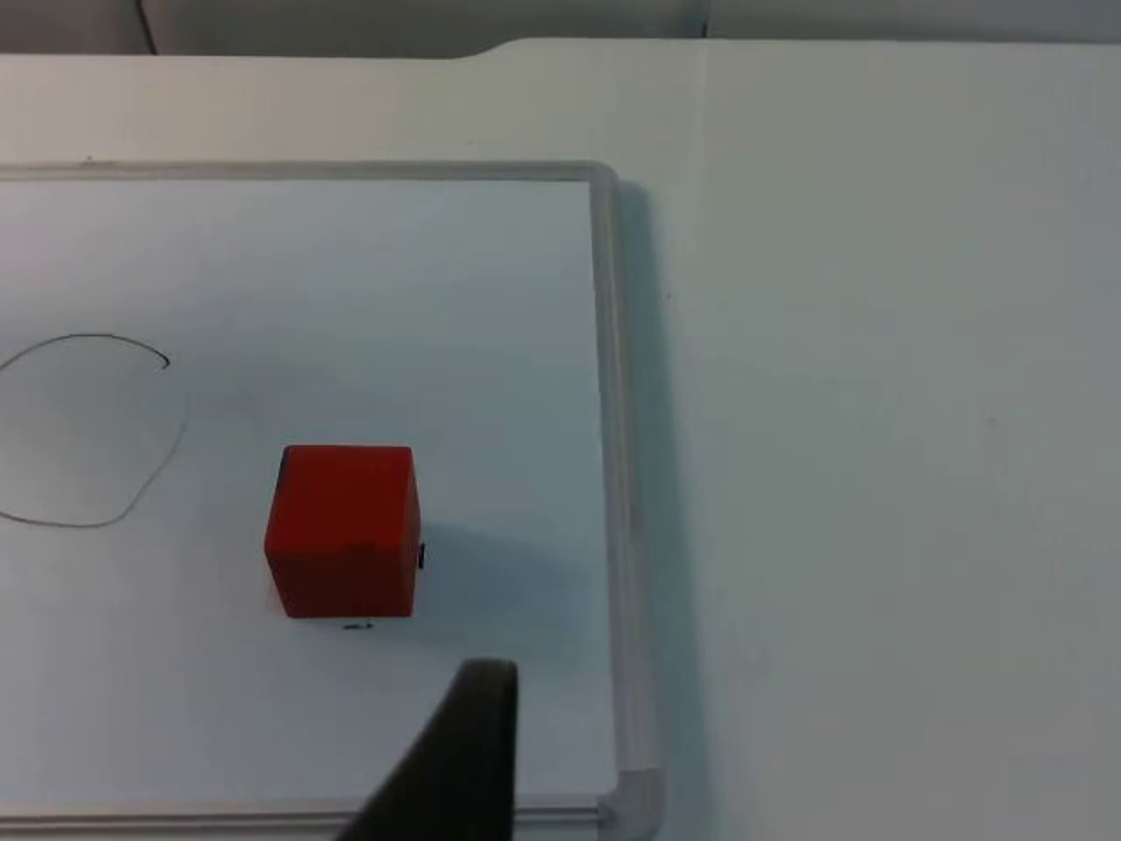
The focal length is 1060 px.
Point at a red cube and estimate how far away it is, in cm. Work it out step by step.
Position in the image: (342, 530)
Edge pixels: (343, 445), (343, 617)
Size in the image = 617 - 445 = 172 px
True size ≈ 6.8 cm
Distance = focal length × true size / size in the image = 1060 × 6.8 / 172 = 41.9 cm
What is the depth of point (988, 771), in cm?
39.1
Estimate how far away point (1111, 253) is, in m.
0.582
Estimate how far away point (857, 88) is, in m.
0.689
